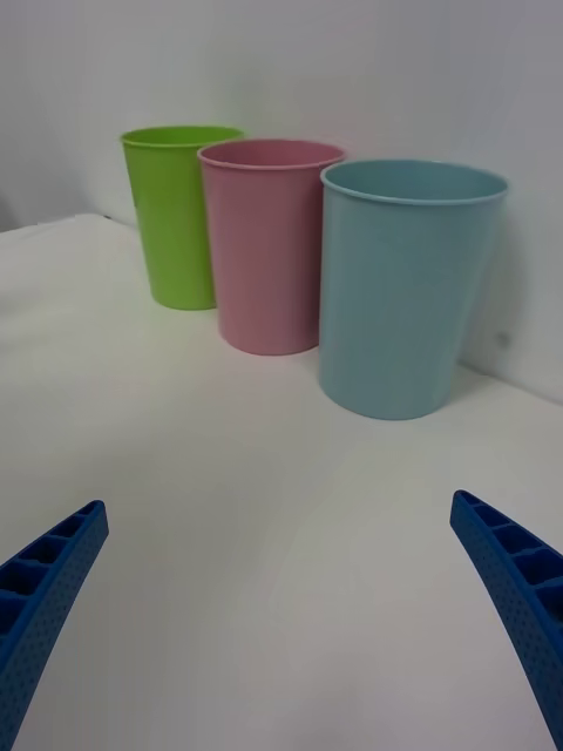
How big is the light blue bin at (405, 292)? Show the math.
Real span ≈ 26.1 cm
Edges: (412, 418), (414, 161)
Span in pixels = sqrt((414 - 412)^2 + (418 - 161)^2) = 257 px
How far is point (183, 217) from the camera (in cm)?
59.7
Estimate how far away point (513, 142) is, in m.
0.426
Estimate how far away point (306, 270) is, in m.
0.518
